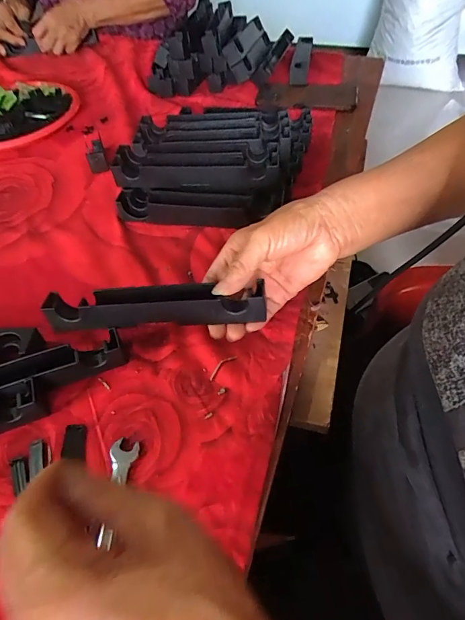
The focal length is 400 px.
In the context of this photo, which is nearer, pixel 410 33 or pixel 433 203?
pixel 433 203

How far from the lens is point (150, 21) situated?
0.860 m

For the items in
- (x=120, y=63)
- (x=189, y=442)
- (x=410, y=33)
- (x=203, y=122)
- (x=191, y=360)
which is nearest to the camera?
(x=189, y=442)

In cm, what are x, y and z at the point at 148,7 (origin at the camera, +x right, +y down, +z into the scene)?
(-18.0, -64.5, 84.3)

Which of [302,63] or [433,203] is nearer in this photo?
[433,203]

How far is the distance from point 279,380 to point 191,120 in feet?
1.218

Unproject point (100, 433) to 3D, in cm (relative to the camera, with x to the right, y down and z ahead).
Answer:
(-10.9, 10.1, 32.5)

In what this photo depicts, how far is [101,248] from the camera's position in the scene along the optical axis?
0.457 meters

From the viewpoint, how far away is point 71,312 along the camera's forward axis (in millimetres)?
358

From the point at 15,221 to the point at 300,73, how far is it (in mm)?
528

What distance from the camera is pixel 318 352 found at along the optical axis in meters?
0.382

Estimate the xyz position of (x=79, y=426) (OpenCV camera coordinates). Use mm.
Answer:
(-127, 97, 329)

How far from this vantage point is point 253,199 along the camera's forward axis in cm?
46.5

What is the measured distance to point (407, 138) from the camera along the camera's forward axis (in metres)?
1.820

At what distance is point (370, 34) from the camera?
1.663 m

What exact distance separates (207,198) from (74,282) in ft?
0.589

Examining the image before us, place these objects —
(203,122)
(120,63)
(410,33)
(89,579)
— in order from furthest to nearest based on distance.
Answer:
1. (410,33)
2. (120,63)
3. (203,122)
4. (89,579)

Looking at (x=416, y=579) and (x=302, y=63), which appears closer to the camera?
(x=416, y=579)

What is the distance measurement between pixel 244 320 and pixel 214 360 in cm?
5.0

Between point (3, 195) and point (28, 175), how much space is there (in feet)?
0.162

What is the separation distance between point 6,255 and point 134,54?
552 mm

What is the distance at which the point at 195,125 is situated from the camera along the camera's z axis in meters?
0.508

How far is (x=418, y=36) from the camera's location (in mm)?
1477
